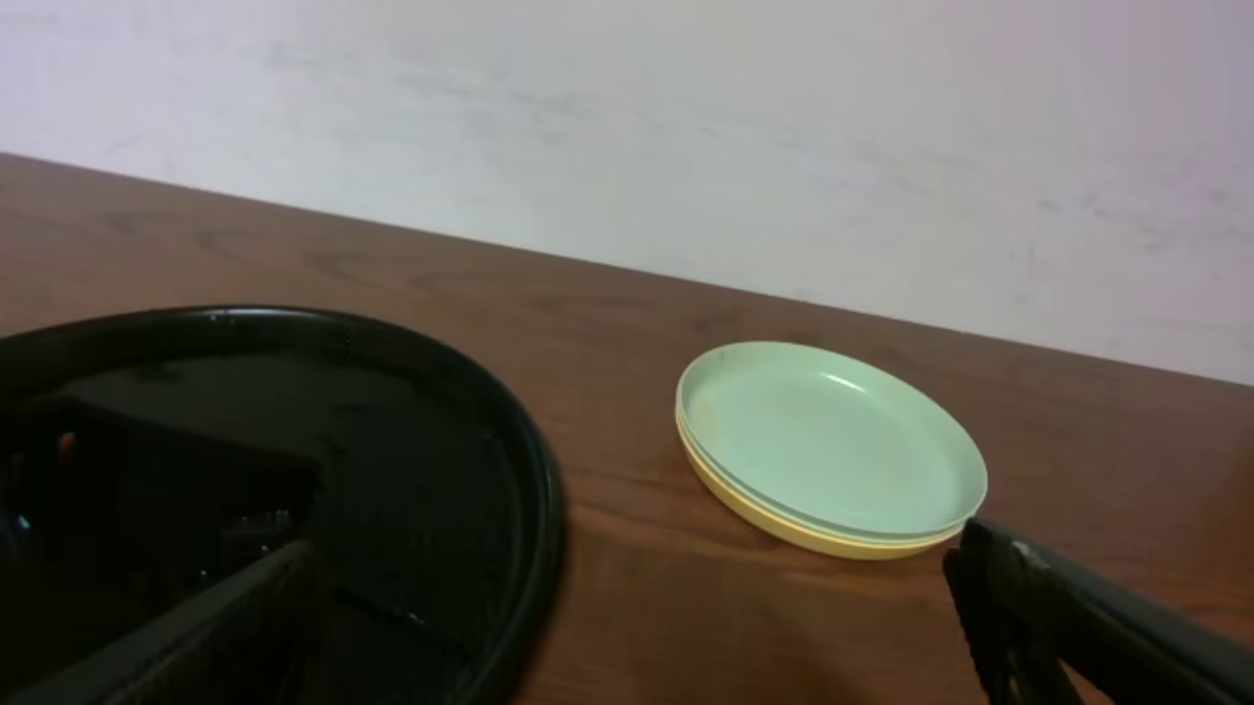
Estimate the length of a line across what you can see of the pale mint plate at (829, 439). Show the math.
Physical span ≈ 18.3 cm
Edges: (679, 390), (984, 492)
Span in the image = √((984 − 679)² + (492 − 390)²) = 322 px
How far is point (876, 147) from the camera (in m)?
0.534
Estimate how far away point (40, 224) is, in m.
0.534
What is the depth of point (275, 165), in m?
0.620
